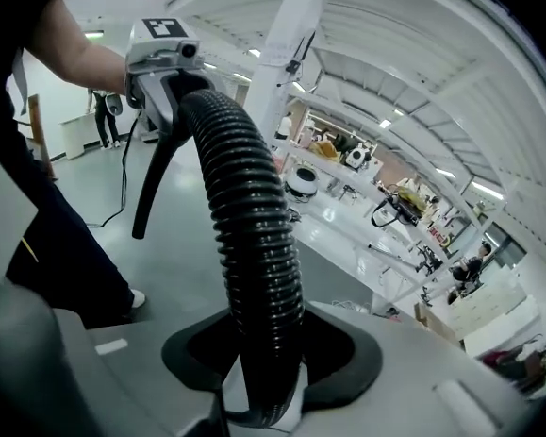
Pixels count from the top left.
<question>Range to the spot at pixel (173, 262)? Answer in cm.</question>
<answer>Estimated at 81.4 centimetres.</answer>
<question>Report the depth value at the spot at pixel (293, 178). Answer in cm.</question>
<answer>124.2 centimetres from the camera.</answer>
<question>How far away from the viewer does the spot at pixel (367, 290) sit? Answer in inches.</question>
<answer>The camera is 46.9 inches from the spot at pixel (367, 290).</answer>
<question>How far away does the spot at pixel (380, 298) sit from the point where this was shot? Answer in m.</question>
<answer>1.156 metres, roughly.</answer>
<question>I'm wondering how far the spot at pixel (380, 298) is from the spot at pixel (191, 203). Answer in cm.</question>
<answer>218.2 centimetres</answer>
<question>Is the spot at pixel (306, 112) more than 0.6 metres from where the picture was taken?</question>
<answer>yep</answer>
